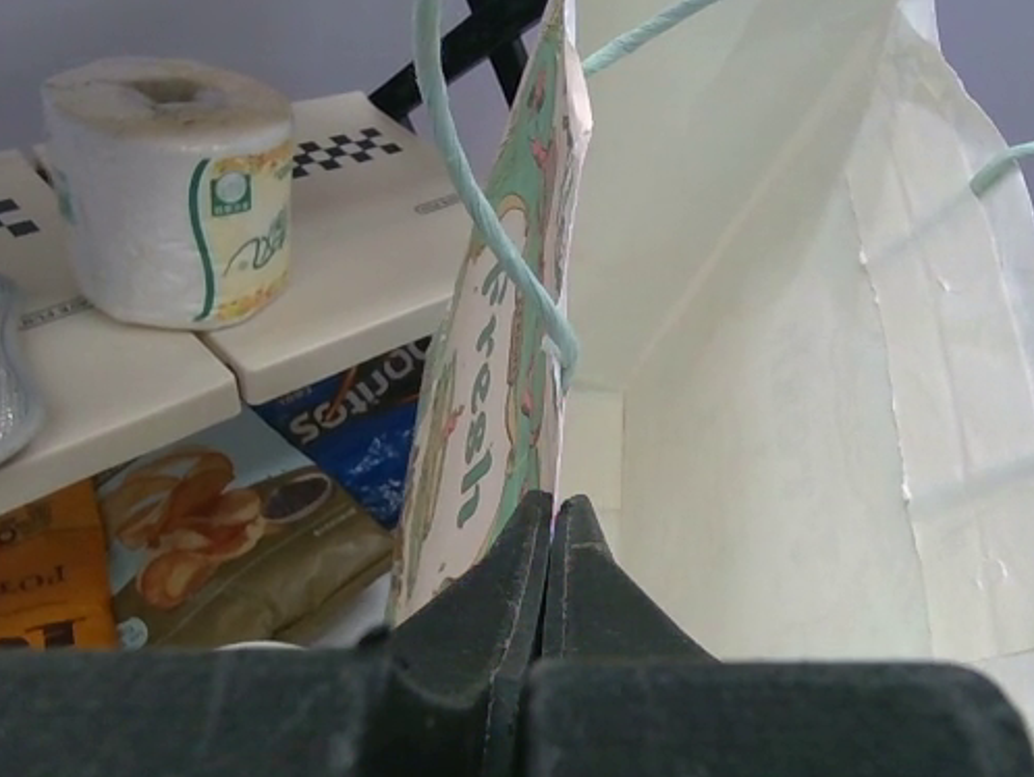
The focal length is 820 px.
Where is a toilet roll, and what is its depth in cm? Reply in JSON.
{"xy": [169, 152], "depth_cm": 33.5}
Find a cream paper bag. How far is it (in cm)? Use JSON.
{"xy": [829, 372], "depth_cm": 25.1}
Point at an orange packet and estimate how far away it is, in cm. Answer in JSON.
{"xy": [17, 580], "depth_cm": 45.7}
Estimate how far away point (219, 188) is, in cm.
35.3
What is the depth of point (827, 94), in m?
0.244
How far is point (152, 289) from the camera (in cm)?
37.0
